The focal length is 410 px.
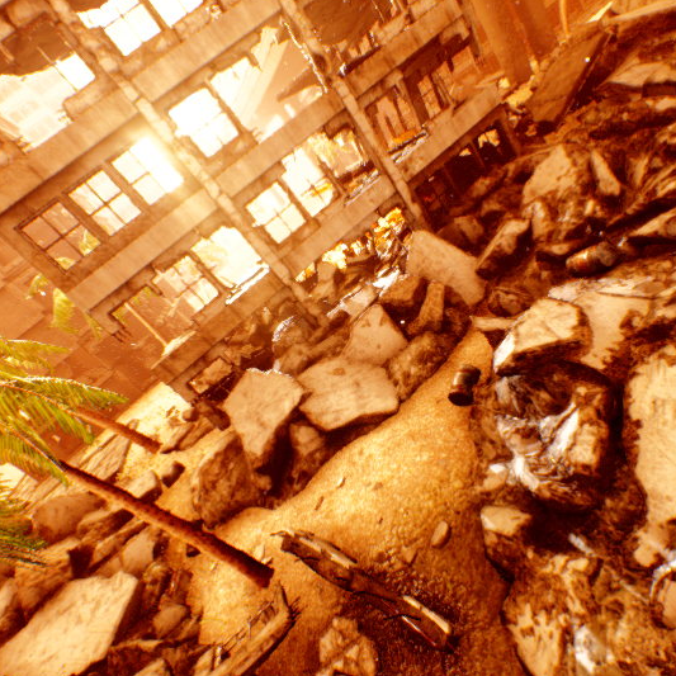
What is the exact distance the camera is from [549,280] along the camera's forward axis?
966cm

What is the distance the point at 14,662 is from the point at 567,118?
2554 cm

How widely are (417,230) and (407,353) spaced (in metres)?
5.47

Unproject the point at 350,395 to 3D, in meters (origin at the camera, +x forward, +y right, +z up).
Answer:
(11.07, 0.38, -1.56)

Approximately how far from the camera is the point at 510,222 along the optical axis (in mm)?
11242

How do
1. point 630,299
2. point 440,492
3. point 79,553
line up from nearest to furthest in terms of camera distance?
point 630,299
point 440,492
point 79,553

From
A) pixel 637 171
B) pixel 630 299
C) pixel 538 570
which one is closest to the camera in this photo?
pixel 538 570

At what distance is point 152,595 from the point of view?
11488mm

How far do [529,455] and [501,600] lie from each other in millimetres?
2152

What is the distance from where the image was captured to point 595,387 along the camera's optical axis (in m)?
6.04

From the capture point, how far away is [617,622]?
4.38 m

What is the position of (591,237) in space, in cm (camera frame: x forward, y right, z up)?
(903, 589, 232)

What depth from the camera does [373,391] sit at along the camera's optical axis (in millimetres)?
10930

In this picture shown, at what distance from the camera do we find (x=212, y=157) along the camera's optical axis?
12.1 metres

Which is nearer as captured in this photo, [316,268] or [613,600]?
[613,600]

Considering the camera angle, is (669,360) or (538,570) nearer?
(669,360)

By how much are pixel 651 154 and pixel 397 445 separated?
27.5 ft

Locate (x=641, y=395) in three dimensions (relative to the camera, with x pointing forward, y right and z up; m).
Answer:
(5.32, 4.18, -0.79)

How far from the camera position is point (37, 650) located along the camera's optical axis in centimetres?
1113

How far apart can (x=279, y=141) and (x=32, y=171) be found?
643 cm

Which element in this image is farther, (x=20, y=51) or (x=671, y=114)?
(x=20, y=51)

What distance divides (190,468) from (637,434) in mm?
14472

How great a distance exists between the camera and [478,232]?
42.4 ft
